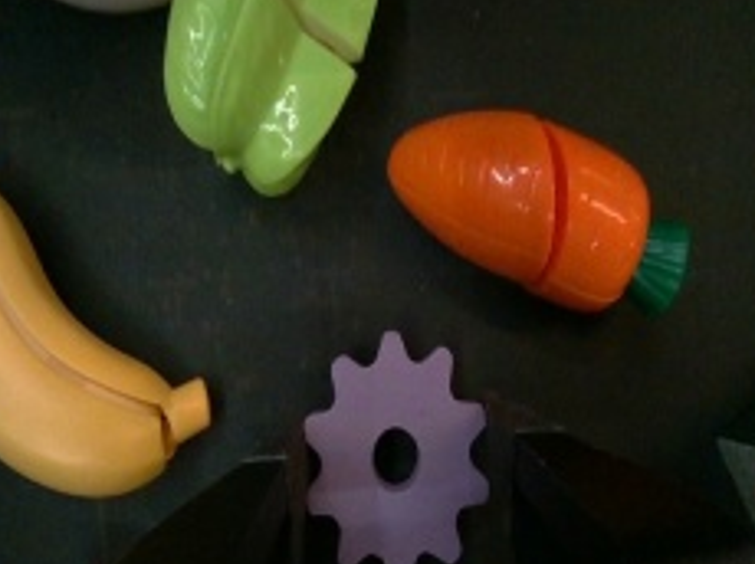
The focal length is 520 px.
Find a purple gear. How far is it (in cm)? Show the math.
Position in the image: (398, 523)
Edges: (324, 462), (468, 455)
Span in pixels = sqrt((468 - 324)^2 + (462 - 455)^2) = 144 px
Actual span ≈ 4.0 cm
Depth = focal length * actual span / span in pixels = 520 * 4.0 / 144 = 14.4 cm
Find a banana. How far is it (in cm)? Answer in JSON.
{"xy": [60, 408], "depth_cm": 13.6}
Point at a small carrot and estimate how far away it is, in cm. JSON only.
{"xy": [530, 201], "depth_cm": 13.5}
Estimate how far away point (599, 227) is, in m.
0.136
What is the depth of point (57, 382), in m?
0.136
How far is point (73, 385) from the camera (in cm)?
13.8
